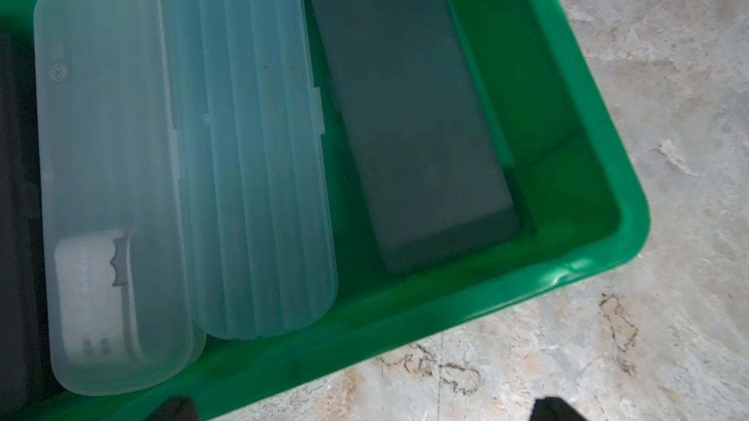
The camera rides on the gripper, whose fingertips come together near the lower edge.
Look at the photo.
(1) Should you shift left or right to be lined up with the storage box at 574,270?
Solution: right
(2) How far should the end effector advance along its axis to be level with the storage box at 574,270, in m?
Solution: 0.046
